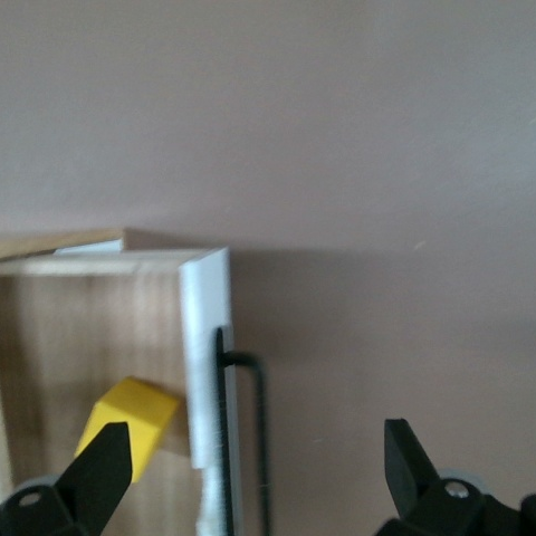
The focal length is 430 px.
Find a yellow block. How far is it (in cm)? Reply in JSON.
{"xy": [133, 402], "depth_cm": 33.9}
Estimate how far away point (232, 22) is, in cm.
42.7
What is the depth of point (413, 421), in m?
0.461
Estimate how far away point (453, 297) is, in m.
0.436
